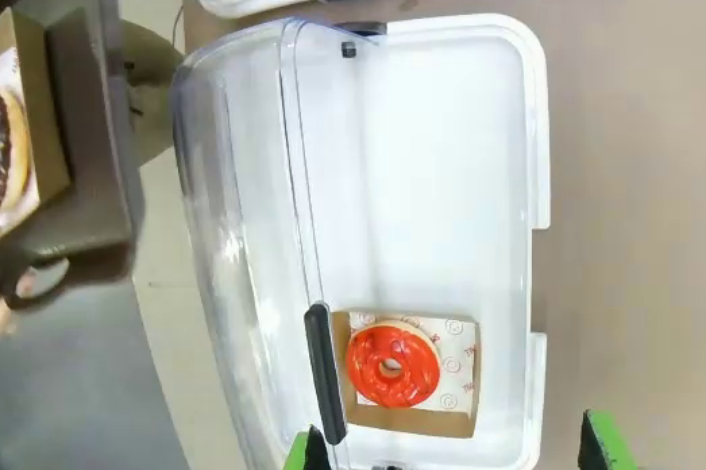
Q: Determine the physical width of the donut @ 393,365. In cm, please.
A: 9.0
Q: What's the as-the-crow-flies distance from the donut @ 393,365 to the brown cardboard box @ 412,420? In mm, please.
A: 68
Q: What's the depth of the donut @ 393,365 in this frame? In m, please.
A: 0.473
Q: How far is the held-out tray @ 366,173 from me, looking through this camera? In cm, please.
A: 43.5
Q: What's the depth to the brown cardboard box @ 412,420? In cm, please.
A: 49.4
